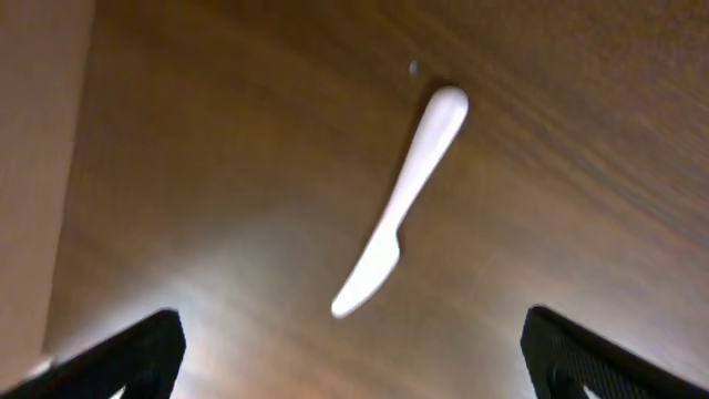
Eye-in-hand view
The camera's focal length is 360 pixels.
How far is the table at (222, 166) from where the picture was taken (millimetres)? Around 256 mm
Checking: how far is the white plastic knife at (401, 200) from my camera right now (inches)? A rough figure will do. Around 9 in
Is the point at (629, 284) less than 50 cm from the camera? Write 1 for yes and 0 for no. 1
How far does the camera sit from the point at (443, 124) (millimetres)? Around 208 mm
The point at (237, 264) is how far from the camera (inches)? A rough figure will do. Around 11 in
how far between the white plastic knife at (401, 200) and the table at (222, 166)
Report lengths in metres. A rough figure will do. Around 0.13 m
